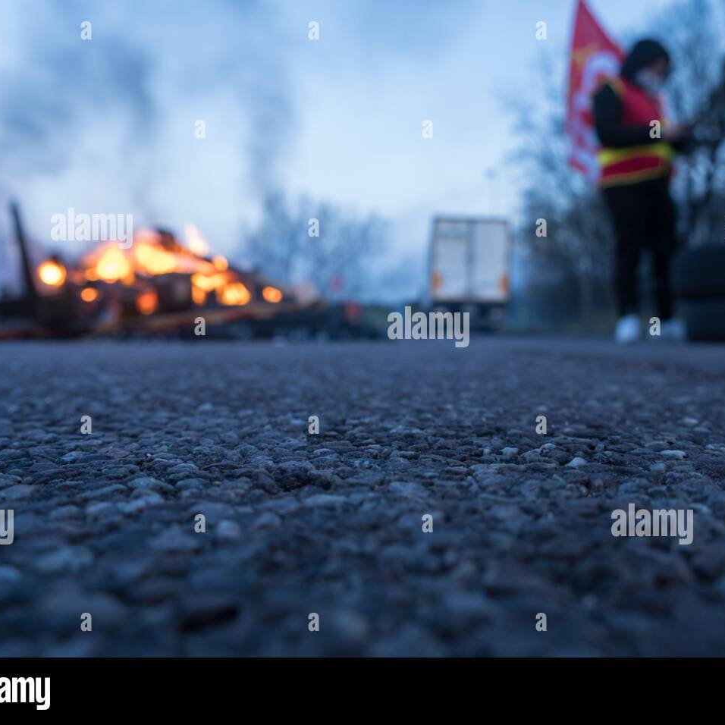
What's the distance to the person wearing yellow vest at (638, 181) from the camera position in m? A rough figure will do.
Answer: 4.0m
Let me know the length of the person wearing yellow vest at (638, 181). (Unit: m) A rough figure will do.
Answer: 1.6m
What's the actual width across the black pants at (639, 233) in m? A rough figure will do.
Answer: 0.3m
